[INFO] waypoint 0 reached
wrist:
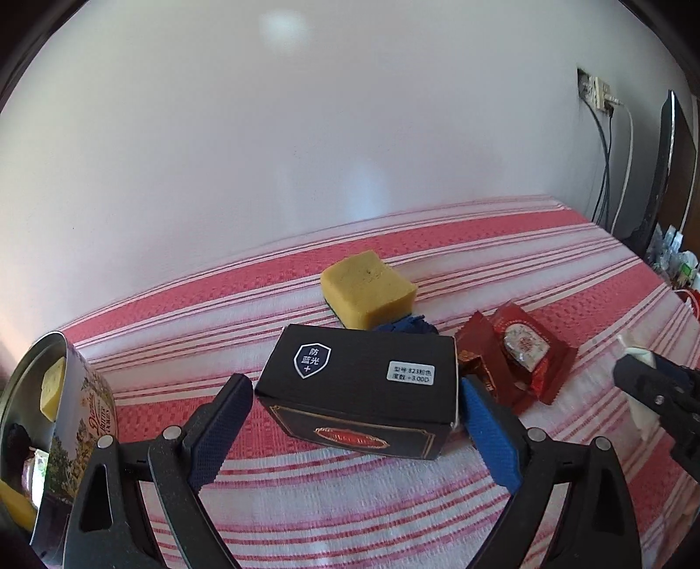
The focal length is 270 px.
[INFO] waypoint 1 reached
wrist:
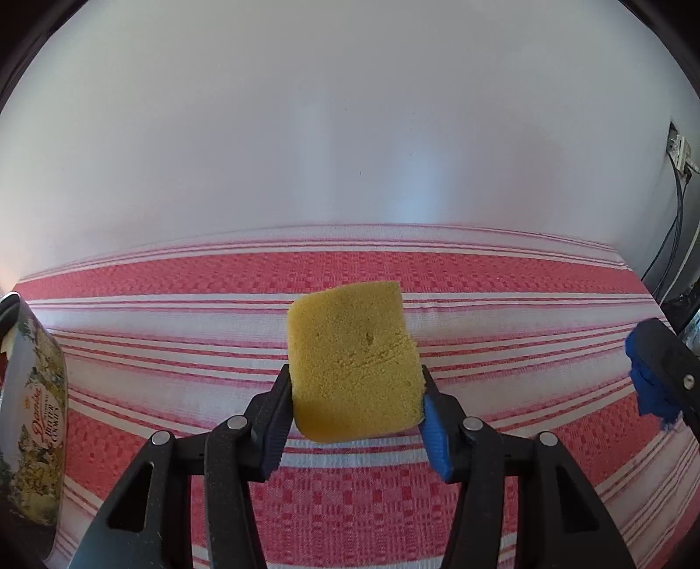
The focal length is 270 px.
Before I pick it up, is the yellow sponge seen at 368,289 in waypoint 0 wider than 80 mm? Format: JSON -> {"answer": false}
